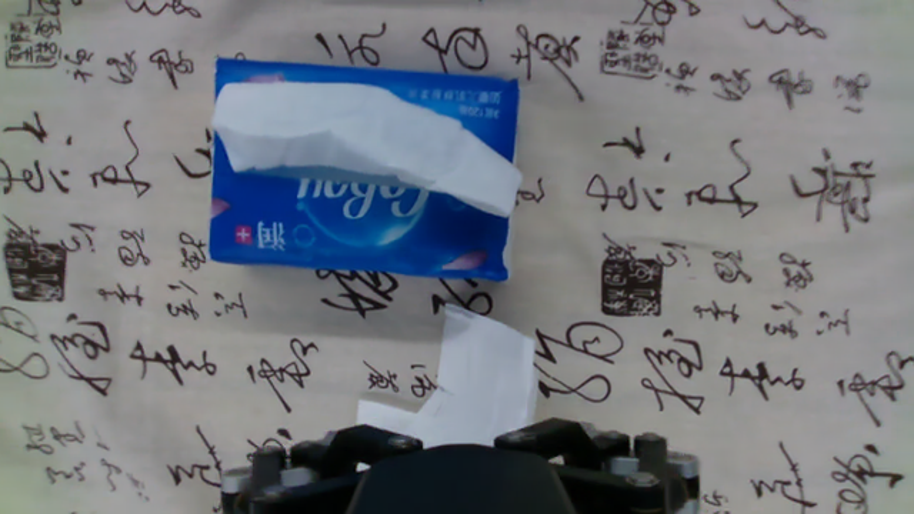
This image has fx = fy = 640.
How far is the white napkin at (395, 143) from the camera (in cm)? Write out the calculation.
Actual span ~ 12.8 cm
Opposite edges: (215, 114), (511, 163)
Span in pixels = sqrt((511 - 215)**2 + (163 - 114)**2) = 300 px
Depth = focal length * actual span / span in pixels = 640 * 12.8 / 300 = 27.3 cm
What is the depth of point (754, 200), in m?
0.326
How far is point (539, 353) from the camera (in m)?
0.339
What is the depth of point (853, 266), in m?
0.326
